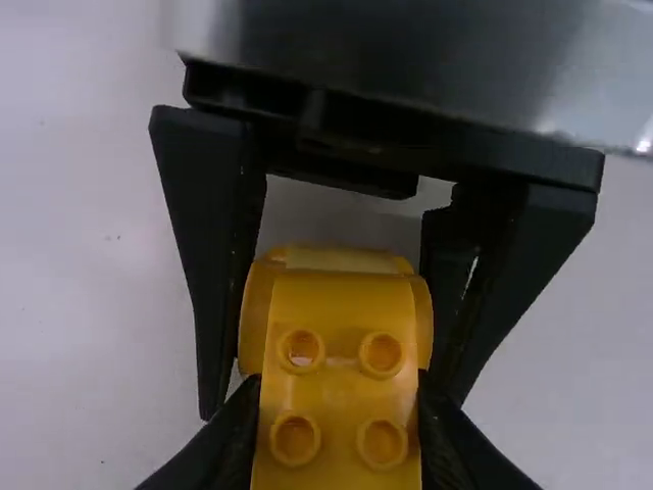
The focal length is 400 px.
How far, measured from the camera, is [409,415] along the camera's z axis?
7.9 centimetres

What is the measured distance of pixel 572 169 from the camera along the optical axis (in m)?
0.09

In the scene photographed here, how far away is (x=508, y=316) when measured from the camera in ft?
0.31

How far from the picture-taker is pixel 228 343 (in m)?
0.10

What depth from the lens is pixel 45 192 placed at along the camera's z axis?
0.15 meters

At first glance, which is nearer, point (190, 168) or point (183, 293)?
point (190, 168)

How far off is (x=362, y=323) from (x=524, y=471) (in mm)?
93

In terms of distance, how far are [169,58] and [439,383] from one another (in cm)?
17.9

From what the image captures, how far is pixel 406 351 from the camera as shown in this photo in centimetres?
8.4

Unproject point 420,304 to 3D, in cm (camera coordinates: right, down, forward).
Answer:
(2.0, 1.3, 9.3)

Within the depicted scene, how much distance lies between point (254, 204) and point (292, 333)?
0.03m

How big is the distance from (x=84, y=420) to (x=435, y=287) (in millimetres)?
118

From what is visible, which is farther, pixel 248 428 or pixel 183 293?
pixel 183 293

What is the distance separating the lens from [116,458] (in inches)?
4.75

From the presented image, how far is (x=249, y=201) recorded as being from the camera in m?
0.09

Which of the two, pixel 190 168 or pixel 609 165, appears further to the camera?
pixel 609 165

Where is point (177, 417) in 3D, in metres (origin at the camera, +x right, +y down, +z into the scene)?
(-0.051, 0.054, 0.127)

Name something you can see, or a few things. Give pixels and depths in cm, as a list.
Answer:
- studded yellow plastic block (341, 332): 8.5 cm
